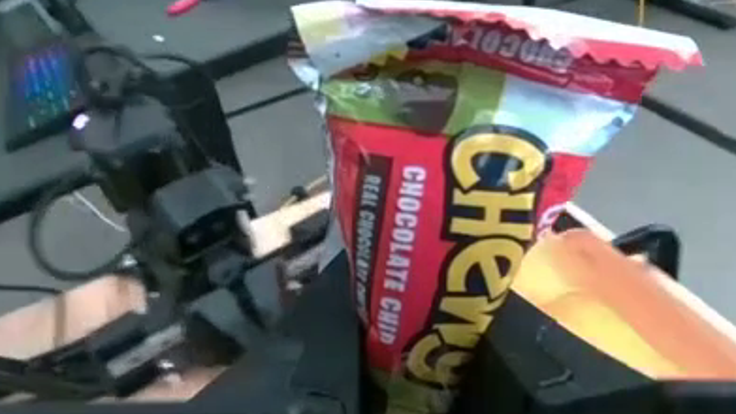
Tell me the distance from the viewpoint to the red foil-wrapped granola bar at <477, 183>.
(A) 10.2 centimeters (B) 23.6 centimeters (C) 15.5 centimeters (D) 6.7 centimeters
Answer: D
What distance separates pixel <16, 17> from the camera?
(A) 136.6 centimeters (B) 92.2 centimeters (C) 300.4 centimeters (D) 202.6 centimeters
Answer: C
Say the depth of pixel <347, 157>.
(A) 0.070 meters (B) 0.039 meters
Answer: A
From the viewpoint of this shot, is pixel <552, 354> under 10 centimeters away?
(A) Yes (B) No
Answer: A
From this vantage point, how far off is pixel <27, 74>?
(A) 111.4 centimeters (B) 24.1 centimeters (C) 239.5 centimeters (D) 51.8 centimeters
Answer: A
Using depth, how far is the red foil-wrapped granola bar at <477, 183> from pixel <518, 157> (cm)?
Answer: 0.5 centimeters
